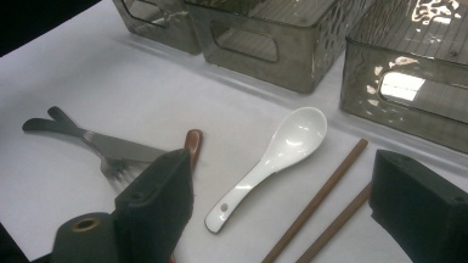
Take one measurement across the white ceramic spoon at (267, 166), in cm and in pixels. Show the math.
Real size ≈ 14.1 cm
Edges: (207, 227), (321, 112)
Size in the image = √((321 − 207)² + (227 − 112)²) = 162 px
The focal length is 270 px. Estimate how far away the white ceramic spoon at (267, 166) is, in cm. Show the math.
Distance from the camera = focal length × real size / size in the image = 270 × 14.1 / 162 = 23.5 cm
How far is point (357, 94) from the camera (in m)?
0.232
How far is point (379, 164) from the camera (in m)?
0.093
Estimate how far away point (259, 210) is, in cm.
21.2
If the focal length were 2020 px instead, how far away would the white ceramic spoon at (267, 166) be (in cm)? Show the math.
Distance from the camera = focal length × real size / size in the image = 2020 × 14.1 / 162 = 175.8 cm
